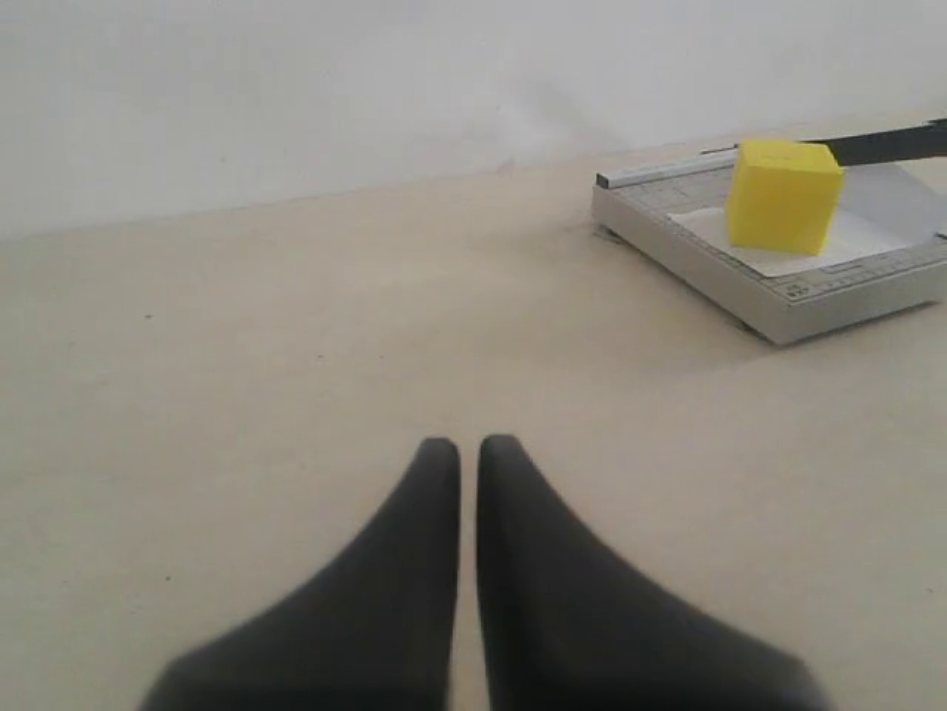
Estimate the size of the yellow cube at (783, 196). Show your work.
Physical size ≈ 8.1 cm
Opposite edges: (777, 249), (790, 141)
Apparent size = √((790 - 777)² + (249 - 141)²) = 109 px
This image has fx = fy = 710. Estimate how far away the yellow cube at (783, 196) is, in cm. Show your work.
Depth = focal length × physical size / apparent size = 710 × 8.1 / 109 = 52.8 cm
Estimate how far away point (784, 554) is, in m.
0.335
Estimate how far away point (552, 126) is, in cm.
74.2
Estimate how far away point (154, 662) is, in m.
0.284
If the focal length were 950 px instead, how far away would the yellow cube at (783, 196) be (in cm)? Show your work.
Depth = focal length × physical size / apparent size = 950 × 8.1 / 109 = 70.6 cm
